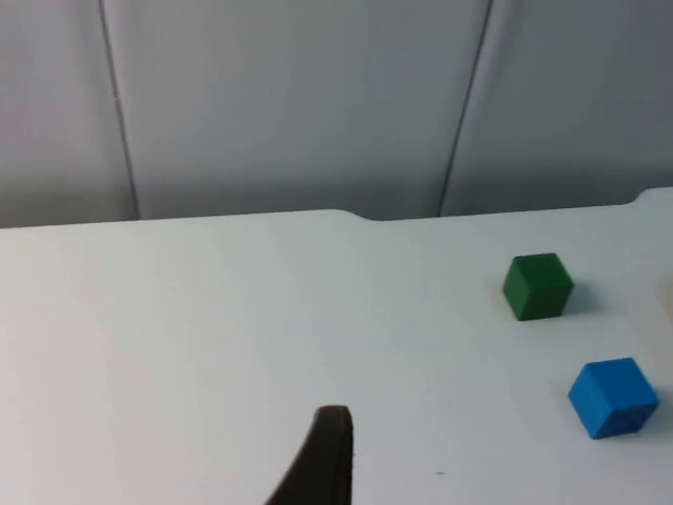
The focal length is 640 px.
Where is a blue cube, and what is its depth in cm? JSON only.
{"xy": [612, 396], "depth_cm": 56.9}
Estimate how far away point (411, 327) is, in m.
0.679
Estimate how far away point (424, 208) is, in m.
0.907
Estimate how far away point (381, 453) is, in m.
0.570
